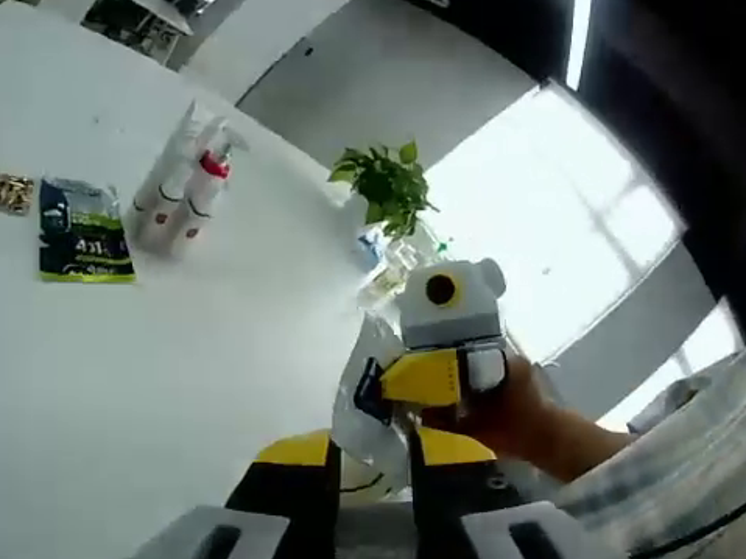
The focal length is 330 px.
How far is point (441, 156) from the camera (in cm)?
248.5
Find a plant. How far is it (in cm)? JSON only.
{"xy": [393, 186], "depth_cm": 106.8}
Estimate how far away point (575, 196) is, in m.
2.115
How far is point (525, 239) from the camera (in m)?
2.257
